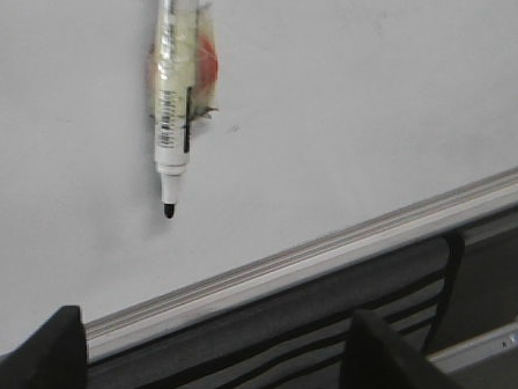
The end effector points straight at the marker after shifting 1.4 cm to the left and 3.4 cm up.
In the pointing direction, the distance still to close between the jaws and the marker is 12.5 cm.
